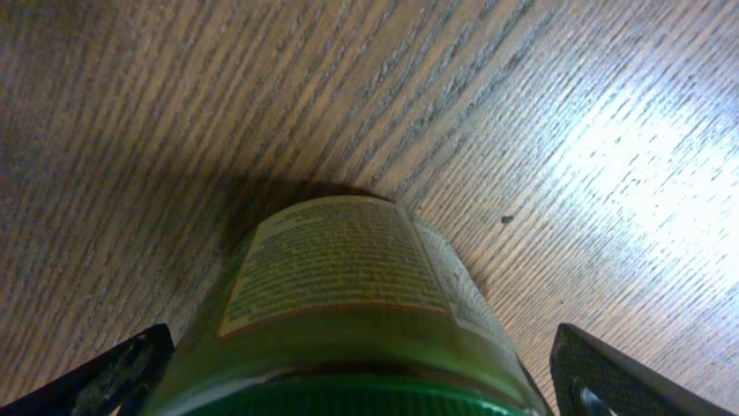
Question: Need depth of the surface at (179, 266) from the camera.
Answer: 10.1 cm

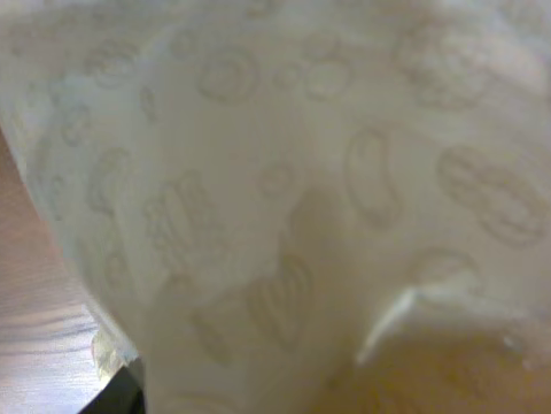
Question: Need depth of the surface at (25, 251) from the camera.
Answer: 15.8 cm

